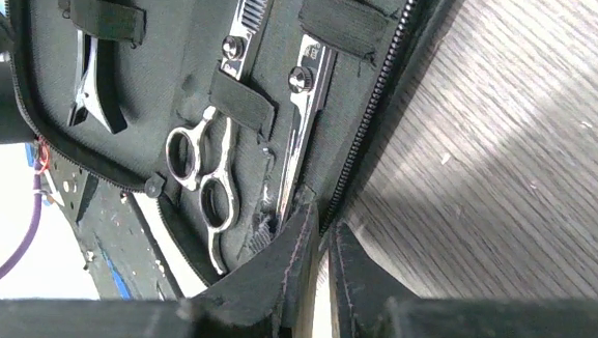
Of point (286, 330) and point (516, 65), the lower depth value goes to point (286, 330).
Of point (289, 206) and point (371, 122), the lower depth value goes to point (371, 122).
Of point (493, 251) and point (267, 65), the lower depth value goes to point (493, 251).
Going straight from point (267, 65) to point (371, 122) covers 5.0 centimetres.
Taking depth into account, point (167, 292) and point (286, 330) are 20.1 centimetres apart.
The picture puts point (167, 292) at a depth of 26.7 centimetres.
